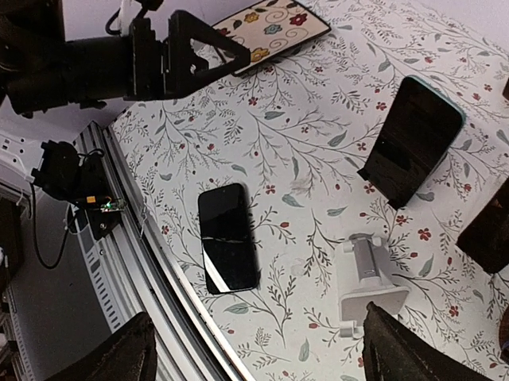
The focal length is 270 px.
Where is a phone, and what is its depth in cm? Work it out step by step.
Pixel: (225, 230)
Edges: (219, 187), (233, 291)
Span in pixels = sqrt((233 - 219)**2 + (291 - 187)**2) = 105 px
Actual span ~ 14.4 cm
Depth = focal length * actual span / span in pixels = 270 * 14.4 / 105 = 37.0 cm
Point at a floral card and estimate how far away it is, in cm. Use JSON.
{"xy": [271, 27], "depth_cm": 49.3}
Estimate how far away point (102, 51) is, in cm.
17.1
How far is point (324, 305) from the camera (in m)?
0.294
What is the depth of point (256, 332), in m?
0.304
